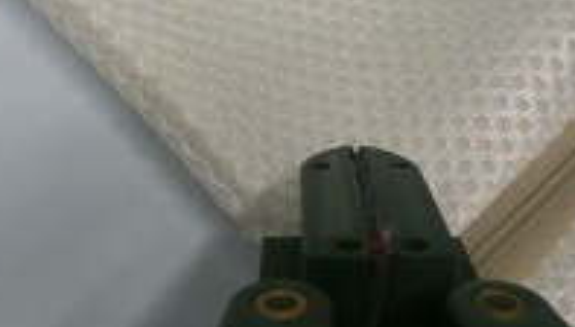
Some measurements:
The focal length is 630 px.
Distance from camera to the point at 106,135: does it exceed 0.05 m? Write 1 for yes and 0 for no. 1
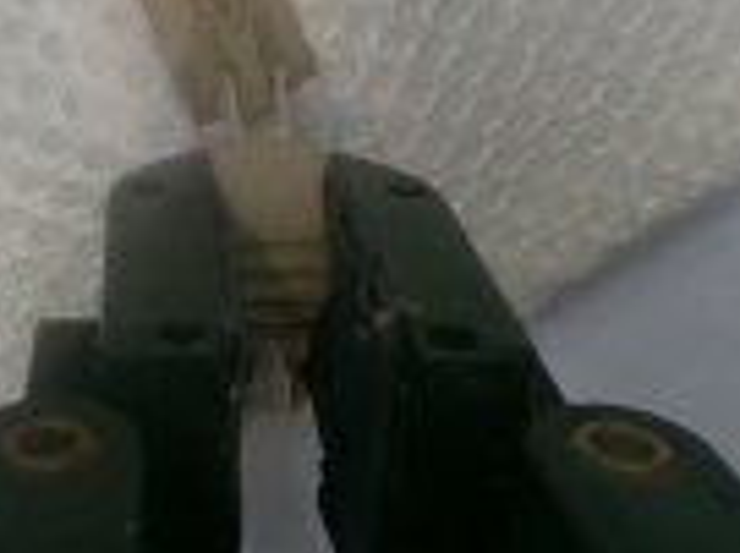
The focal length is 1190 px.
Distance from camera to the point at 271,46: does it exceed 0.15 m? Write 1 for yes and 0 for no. 0
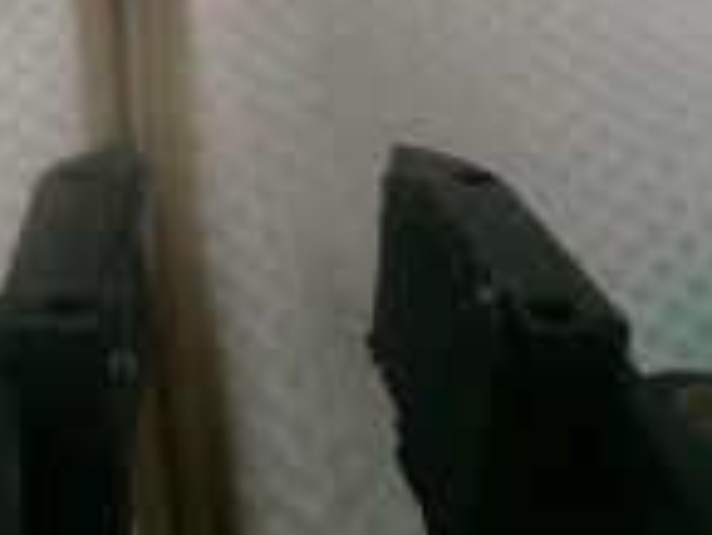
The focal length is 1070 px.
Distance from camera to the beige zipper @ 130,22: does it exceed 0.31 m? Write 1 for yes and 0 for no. 0
